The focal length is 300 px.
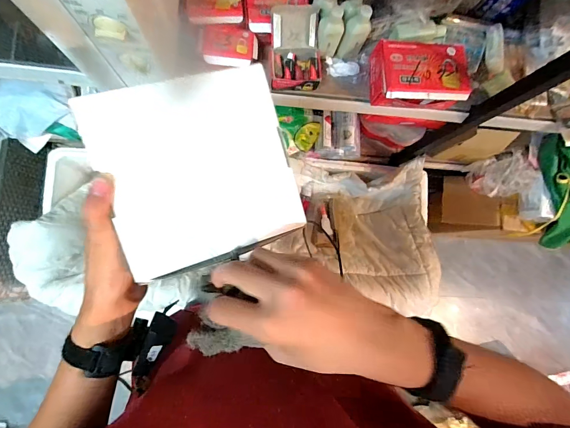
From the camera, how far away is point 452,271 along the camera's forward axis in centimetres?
165.7

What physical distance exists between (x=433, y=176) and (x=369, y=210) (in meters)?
0.338

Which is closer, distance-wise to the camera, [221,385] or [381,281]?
[221,385]

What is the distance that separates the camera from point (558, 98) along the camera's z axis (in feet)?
2.302

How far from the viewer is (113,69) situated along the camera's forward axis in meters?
0.481

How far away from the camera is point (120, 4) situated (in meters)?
0.362

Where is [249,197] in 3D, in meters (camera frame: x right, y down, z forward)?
(-0.036, -0.017, 0.310)

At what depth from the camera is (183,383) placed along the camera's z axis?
316 mm

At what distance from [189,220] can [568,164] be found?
1310 mm

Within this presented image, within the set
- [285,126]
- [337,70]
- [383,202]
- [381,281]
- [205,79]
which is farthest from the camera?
[383,202]

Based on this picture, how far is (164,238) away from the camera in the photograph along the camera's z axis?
29.0cm

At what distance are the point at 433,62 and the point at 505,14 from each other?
265mm

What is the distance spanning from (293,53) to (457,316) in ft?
5.205

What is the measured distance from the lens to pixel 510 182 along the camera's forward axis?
3.381 feet

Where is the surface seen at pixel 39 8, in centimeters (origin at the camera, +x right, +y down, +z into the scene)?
(-29.0, -24.3, 35.9)

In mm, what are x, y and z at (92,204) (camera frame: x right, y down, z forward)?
(-164, -8, 259)

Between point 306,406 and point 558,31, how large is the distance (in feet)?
2.827

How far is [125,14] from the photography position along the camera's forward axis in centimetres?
38.0

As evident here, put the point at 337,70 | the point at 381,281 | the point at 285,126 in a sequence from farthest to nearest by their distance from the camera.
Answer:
the point at 381,281 → the point at 285,126 → the point at 337,70

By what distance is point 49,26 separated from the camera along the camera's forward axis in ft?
1.258

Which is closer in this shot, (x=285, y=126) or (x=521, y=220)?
(x=285, y=126)

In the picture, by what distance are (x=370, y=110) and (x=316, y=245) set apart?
1.746 ft

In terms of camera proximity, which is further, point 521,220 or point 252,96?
point 521,220
